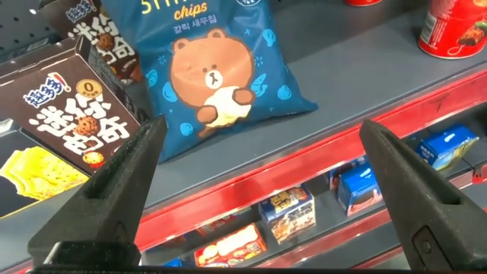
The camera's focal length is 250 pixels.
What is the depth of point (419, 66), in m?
0.31
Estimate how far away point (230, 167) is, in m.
0.29
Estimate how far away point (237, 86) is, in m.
0.25
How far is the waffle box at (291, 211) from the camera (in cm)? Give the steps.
Physical size ≈ 10.9 cm
Endpoints: (267, 224), (314, 201)
Size in pixels = sqrt((314 - 267)^2 + (224 - 201)^2) = 52 px
Depth = focal length * physical size / size in pixels = 250 * 10.9 / 52 = 52.4 cm
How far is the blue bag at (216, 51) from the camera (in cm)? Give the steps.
Physical size ≈ 14.0 cm
Endpoints: (146, 77), (273, 31)
Size in pixels = sqrt((273 - 146)^2 + (77 - 31)^2) = 135 px
Depth = focal length * physical size / size in pixels = 250 * 14.0 / 135 = 25.9 cm
